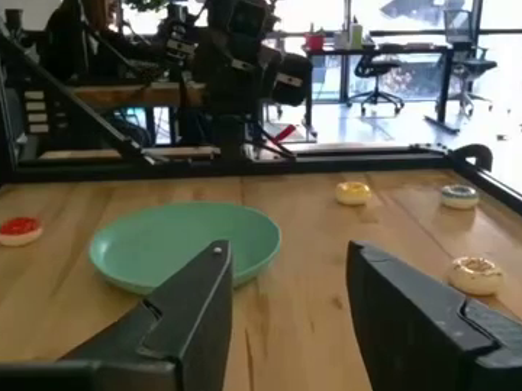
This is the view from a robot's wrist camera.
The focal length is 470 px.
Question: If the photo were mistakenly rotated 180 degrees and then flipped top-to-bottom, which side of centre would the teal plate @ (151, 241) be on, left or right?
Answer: right

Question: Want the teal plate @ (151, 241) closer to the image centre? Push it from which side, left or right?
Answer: left

